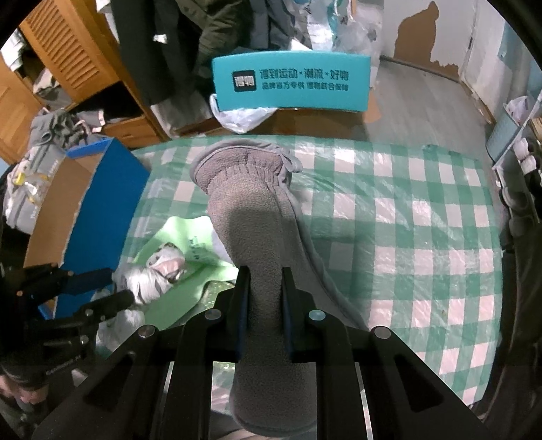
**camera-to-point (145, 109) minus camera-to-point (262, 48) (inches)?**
Point (145, 109) is farther by 12.1 inches.

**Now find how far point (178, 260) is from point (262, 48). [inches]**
It comes to 18.4 inches.

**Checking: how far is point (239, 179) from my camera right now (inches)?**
Point (239, 179) sits about 5.5 inches away.

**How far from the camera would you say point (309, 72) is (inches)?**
It's roughly 14.3 inches from the lens.

